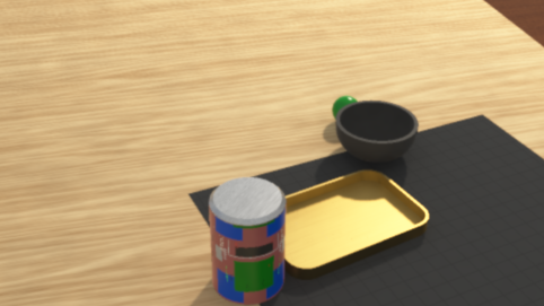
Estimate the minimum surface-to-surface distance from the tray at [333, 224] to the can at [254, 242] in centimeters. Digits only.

0.5

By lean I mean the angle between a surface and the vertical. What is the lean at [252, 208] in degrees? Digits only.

90

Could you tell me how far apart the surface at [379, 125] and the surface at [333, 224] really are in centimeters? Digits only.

20.7

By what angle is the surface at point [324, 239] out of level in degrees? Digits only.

0

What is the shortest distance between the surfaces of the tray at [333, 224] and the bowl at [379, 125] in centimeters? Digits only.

1.9

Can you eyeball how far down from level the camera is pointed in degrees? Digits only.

34

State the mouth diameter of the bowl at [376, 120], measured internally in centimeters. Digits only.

9.6

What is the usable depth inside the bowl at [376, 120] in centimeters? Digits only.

4.5

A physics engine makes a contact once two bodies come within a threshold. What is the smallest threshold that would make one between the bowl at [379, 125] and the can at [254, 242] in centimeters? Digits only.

20.3

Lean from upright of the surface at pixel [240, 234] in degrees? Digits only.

0

